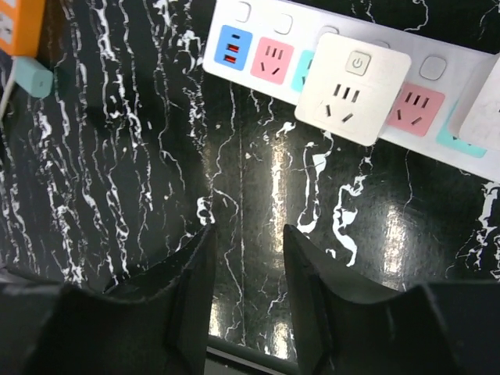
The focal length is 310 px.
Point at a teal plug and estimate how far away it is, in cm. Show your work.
Position in the image: (33, 77)
Endpoints: (22, 88), (41, 64)
Apparent size = sqrt((41 - 22)**2 + (88 - 64)**2) = 31 px
Actual size ~ 4.5 cm
Distance from the camera = focal length * actual size / apparent size = 310 * 4.5 / 31 = 45.0 cm
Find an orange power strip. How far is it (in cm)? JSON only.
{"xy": [21, 16], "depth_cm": 41.0}
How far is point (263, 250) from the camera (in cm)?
36.0
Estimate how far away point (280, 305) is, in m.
0.368
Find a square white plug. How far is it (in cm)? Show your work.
Position in the image: (355, 80)
Endpoints: (308, 73), (393, 102)
Apparent size = sqrt((393 - 308)**2 + (102 - 73)**2) = 90 px
Actual size ~ 5.7 cm
Distance from the camera = focal length * actual size / apparent size = 310 * 5.7 / 90 = 19.6 cm
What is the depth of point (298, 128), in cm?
30.8
